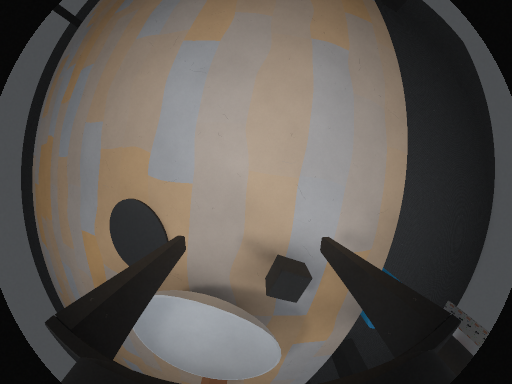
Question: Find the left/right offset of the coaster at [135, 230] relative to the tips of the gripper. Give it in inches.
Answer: Should be 5.7 in left.

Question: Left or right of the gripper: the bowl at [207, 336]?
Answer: left

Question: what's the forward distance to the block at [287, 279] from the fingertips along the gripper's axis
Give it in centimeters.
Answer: 1.7 cm from the fingertips.

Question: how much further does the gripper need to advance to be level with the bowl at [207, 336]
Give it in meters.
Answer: That'd be 0.049 m.

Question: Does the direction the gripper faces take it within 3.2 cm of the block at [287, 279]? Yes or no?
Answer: no

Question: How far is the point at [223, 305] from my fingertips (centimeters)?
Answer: 7.4 cm in a straight line.

